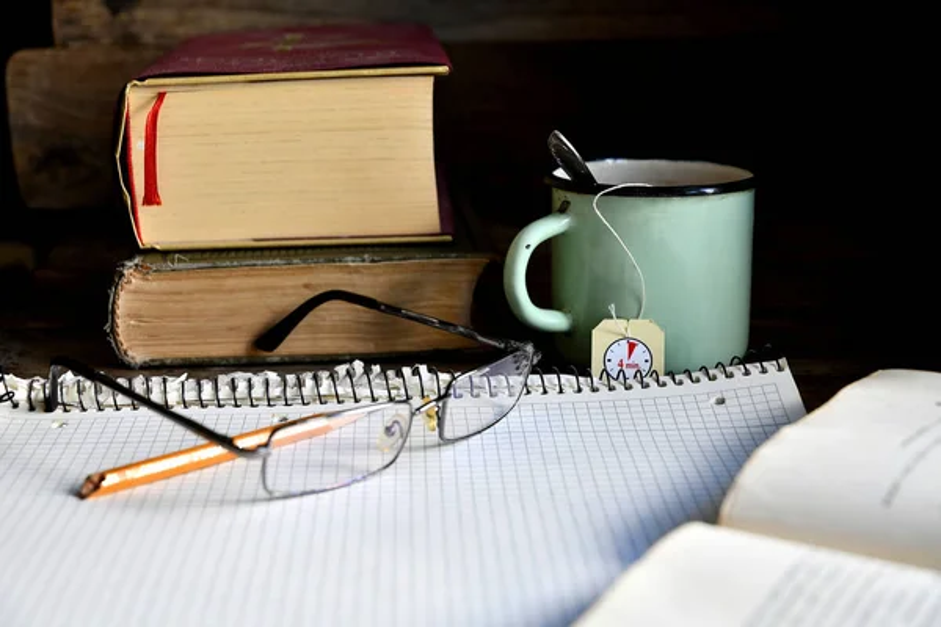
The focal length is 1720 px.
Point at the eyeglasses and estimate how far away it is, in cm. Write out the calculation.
Pixel: (352, 427)
Opposite edges: (46, 408), (521, 394)
Size in the image = √((521 - 46)² + (408 - 394)²) = 475 px
Physical size ≈ 16.8 cm
Distance = focal length · physical size / size in the image = 1720 · 16.8 / 475 = 60.8 cm
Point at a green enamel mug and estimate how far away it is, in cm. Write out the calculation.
Pixel: (645, 259)
Opposite edges: (504, 268), (752, 250)
Size in the image = √((752 - 504)² + (268 - 250)²) = 249 px
Physical size ≈ 9.9 cm
Distance = focal length · physical size / size in the image = 1720 · 9.9 / 249 = 68.4 cm
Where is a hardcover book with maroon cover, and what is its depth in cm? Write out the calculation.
Pixel: (286, 140)
Opposite edges: (119, 159), (430, 124)
Size in the image = √((430 - 119)² + (159 - 124)²) = 313 px
Physical size ≈ 13.2 cm
Distance = focal length · physical size / size in the image = 1720 · 13.2 / 313 = 72.5 cm
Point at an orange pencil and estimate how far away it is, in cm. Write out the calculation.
Pixel: (201, 455)
Opposite edges: (79, 489), (358, 414)
Size in the image = √((358 - 79)² + (489 - 414)²) = 289 px
Physical size ≈ 9.9 cm
Distance = focal length · physical size / size in the image = 1720 · 9.9 / 289 = 58.9 cm
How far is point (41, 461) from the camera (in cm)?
60.4
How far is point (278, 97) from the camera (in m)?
0.715
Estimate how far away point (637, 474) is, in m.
0.591
